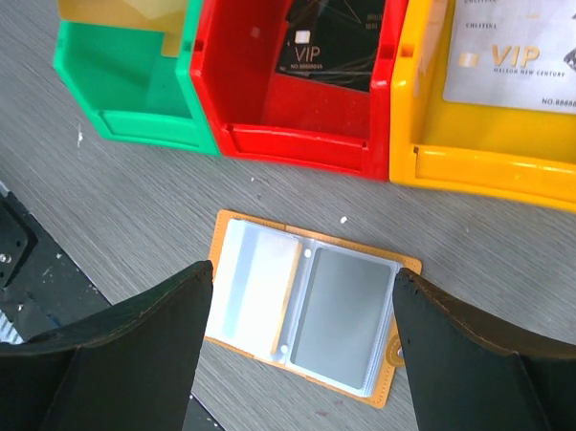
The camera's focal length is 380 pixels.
If the camera were rotated 180 degrees about its viewing axis, would the pale credit card near (530, 64) appear to the right of the gripper? Return JSON. -> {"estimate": "no"}
Swiping the pale credit card near (530, 64) away from the gripper: right or left, from the camera's view? Return JSON. -> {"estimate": "right"}
